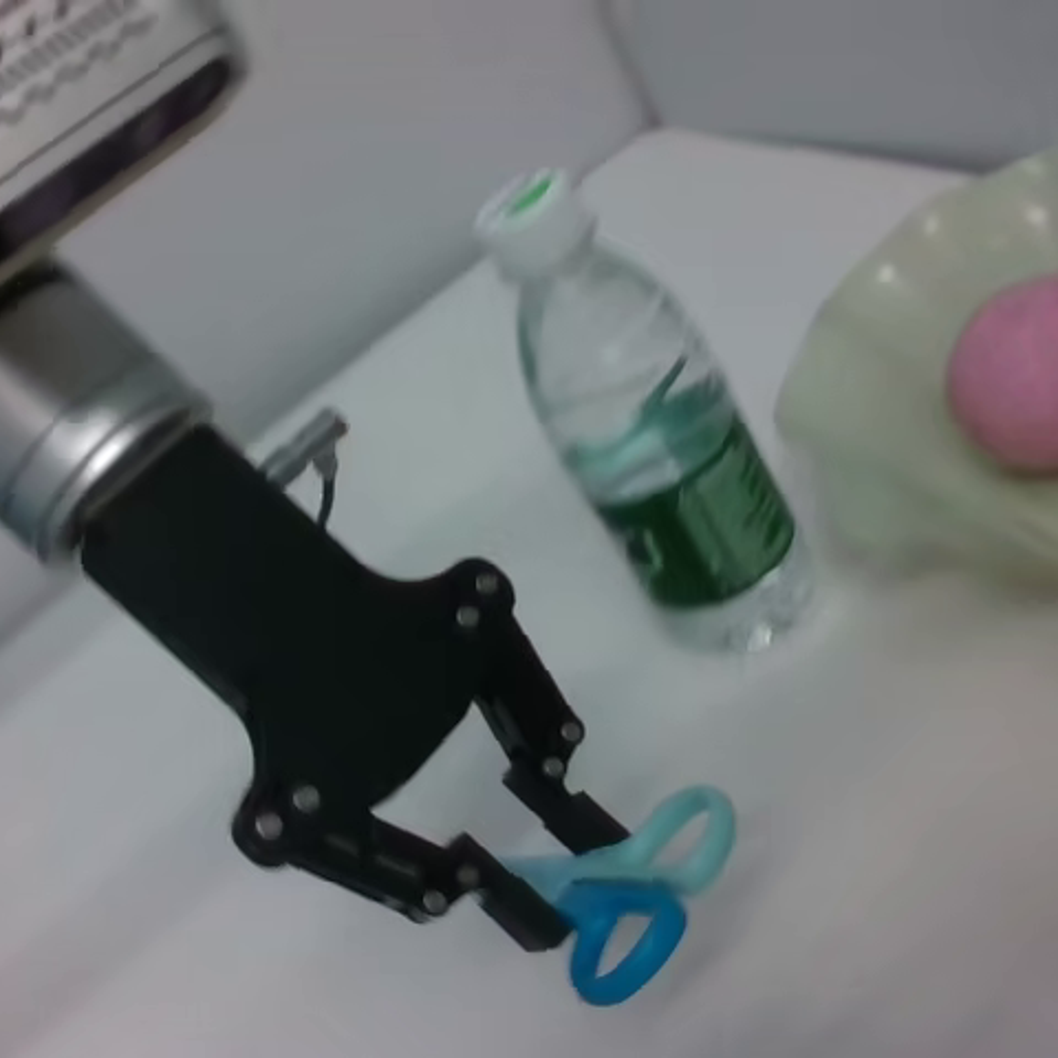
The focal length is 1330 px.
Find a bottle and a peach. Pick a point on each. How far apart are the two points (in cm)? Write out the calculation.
Bottle: at (655, 437), depth ≈ 42.0 cm
Peach: at (1056, 371), depth ≈ 42.2 cm
Difference in the image plane ≈ 12.7 cm
Depth difference = 42.2 - 42.0 = 0.2 cm
Distance = √(difference in the image plane² + depth difference²) = √(12.7² + 0.2²) = 12.7 cm
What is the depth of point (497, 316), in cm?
78.1
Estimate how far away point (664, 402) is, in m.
0.417
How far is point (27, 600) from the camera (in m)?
0.834
